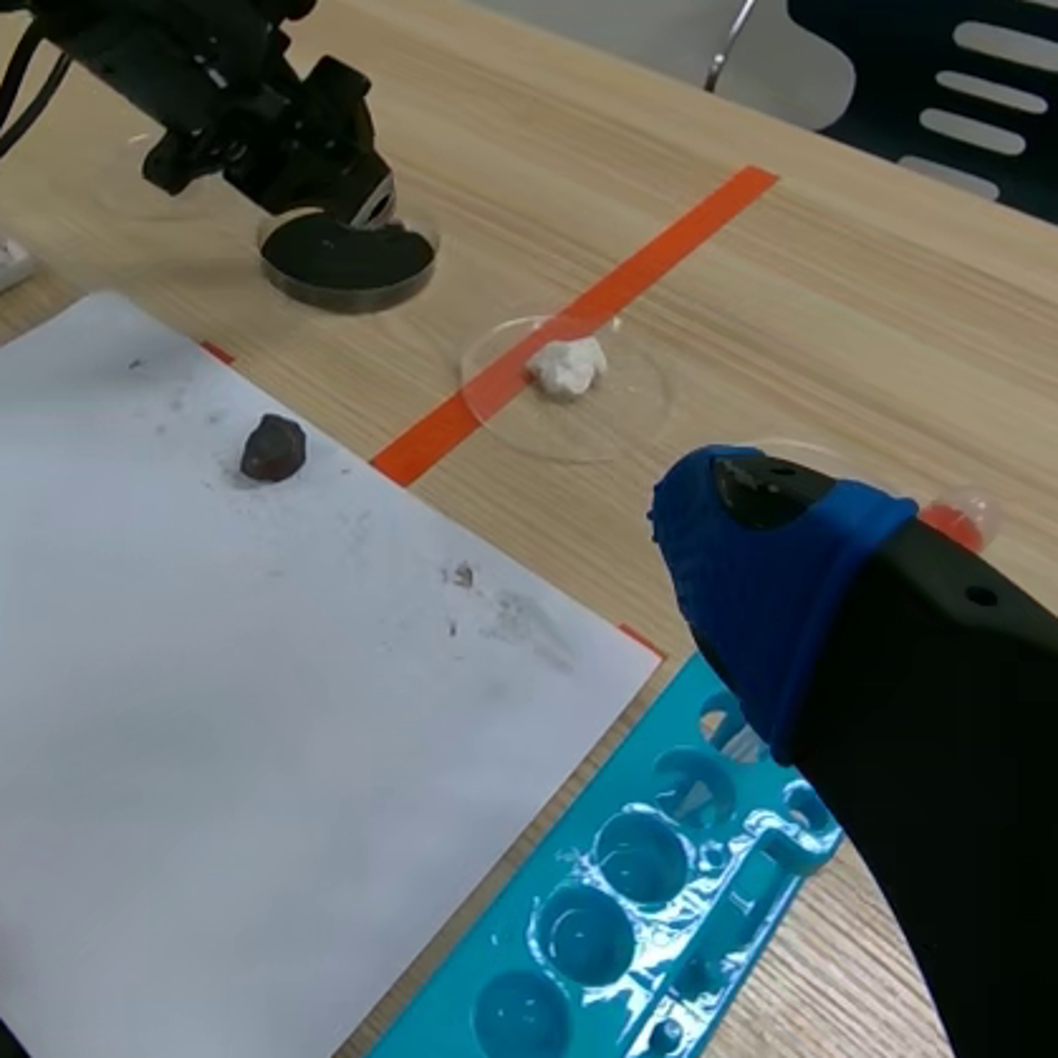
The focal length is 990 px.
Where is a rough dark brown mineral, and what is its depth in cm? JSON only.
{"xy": [273, 453], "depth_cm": 38.6}
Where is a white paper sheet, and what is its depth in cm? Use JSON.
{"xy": [200, 738], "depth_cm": 31.7}
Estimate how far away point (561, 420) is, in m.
0.423
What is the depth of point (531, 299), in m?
0.479
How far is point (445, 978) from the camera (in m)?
0.204
